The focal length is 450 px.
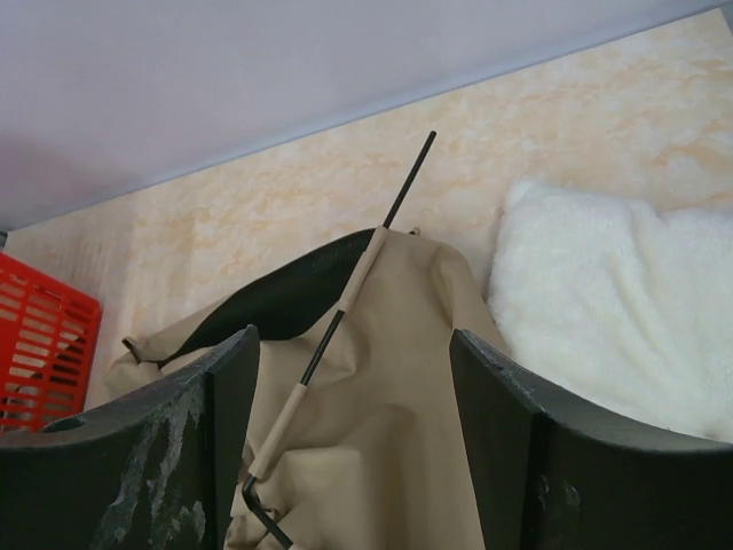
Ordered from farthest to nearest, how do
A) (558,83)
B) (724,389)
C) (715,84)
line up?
1. (558,83)
2. (715,84)
3. (724,389)

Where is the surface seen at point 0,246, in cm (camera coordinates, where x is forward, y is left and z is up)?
(80.4, 66.3, 5.8)

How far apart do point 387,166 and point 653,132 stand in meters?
0.277

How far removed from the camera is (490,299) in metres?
0.352

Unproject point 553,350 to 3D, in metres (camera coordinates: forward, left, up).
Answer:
(0.301, -0.126, -0.048)

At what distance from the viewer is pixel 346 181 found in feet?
1.830

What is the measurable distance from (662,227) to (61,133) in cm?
71.7

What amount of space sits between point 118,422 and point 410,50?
52.4 centimetres

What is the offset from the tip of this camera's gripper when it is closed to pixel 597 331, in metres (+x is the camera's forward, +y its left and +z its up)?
(0.148, -0.158, -0.015)

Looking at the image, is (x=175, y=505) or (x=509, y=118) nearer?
(x=175, y=505)

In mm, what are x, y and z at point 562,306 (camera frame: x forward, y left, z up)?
(308, -135, -19)

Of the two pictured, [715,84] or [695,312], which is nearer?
[695,312]

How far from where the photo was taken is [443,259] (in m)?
0.382

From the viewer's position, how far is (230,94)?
560mm

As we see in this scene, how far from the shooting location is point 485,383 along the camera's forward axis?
11.1cm

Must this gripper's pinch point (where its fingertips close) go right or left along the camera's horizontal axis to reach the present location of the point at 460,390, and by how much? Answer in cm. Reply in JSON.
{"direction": "right", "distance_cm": 3.2}

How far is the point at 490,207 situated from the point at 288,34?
288mm

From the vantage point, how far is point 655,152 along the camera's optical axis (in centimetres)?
42.7

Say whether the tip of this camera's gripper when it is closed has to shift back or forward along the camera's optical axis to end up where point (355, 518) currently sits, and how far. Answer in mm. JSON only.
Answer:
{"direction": "forward", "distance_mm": 150}

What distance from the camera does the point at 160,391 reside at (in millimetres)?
92

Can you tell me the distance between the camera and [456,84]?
1.785ft

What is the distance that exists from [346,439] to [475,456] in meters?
0.234

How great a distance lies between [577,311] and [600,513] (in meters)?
0.268

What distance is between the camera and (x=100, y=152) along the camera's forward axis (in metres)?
0.655

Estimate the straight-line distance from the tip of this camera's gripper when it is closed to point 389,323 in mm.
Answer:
223

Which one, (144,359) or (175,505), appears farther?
(144,359)

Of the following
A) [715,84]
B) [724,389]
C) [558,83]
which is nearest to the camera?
[724,389]
